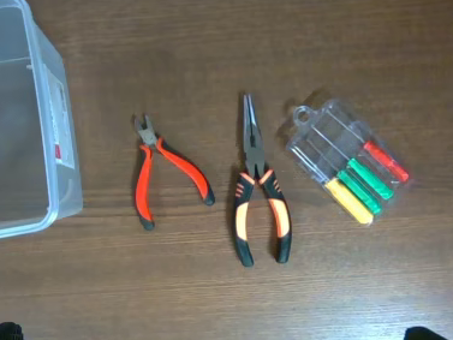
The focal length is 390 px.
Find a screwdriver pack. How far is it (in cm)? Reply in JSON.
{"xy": [345, 159], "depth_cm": 38.8}
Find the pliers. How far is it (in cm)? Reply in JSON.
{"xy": [150, 138], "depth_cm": 38.5}
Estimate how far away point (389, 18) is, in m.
0.395
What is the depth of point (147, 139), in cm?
38.5
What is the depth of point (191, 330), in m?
0.392
